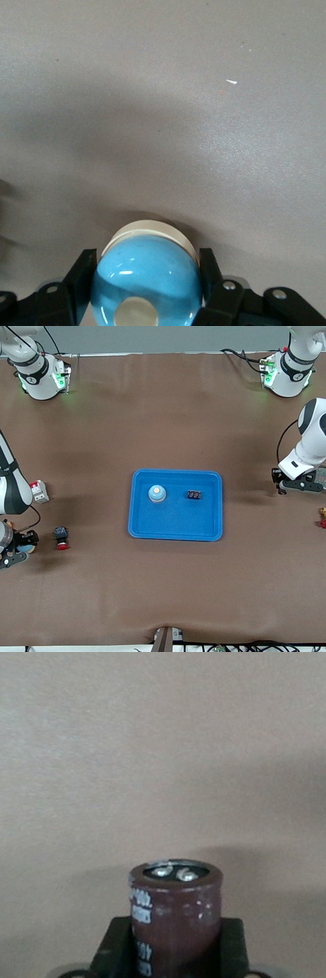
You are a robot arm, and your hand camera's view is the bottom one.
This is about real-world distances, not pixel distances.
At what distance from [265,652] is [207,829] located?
0.080 m

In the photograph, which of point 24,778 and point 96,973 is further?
point 24,778

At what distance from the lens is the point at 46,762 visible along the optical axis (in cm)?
20.8

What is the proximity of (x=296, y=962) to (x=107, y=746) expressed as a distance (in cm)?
12.6

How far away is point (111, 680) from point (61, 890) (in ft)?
0.309

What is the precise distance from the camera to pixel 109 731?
20.3 centimetres

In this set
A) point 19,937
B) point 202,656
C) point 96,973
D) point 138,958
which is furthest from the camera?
point 19,937

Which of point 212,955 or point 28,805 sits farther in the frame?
point 28,805

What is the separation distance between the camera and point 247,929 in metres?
0.207

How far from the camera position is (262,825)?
0.201m

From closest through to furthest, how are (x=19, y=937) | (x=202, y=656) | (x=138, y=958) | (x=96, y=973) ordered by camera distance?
1. (x=96, y=973)
2. (x=138, y=958)
3. (x=202, y=656)
4. (x=19, y=937)

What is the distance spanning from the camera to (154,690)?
19.9 cm

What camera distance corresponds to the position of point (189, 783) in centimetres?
20.2

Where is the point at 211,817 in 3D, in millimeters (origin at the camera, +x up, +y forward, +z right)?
(-1, 203, 21)

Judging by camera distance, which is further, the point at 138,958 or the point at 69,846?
the point at 69,846

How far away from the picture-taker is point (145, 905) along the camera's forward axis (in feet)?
0.464

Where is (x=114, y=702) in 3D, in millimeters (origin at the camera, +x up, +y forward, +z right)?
(48, 201, -21)

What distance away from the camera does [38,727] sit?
0.676ft

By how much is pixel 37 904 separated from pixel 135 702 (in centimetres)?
9.9

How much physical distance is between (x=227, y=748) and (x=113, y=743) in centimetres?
4.9

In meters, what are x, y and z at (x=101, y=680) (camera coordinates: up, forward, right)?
(0.058, 0.201, -0.026)

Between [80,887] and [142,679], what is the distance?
9.5 cm

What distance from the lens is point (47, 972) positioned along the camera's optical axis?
219 millimetres
